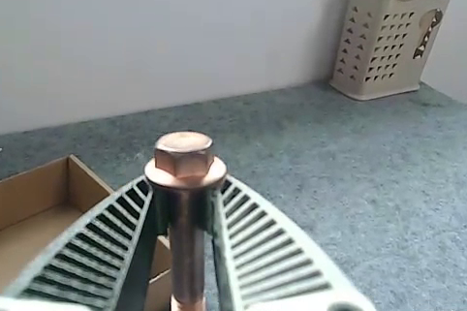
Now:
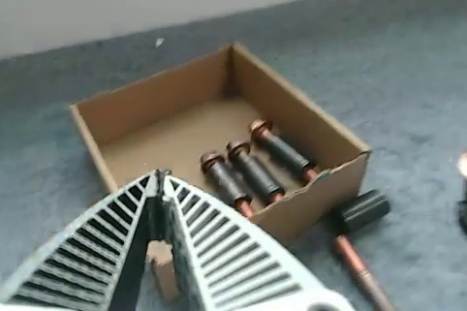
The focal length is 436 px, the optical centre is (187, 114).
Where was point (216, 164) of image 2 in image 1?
hidden
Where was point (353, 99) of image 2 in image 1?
hidden
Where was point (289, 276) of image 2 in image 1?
on the gripper
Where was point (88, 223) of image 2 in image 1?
on the gripper
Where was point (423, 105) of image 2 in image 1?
hidden
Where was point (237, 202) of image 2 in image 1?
out of view
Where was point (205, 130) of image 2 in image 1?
[38, 244]
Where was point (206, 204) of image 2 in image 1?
on the gripper
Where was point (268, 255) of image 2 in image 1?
on the gripper
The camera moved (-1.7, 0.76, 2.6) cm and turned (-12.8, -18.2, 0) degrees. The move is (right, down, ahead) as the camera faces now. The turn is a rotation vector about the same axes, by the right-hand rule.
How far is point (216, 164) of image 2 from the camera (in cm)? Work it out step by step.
In image 1: hidden, so can't triangulate
Depth by eye: about 31.7 cm
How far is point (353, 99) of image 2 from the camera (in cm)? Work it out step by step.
In image 1: hidden, so can't triangulate
Depth by eye: about 37.9 cm
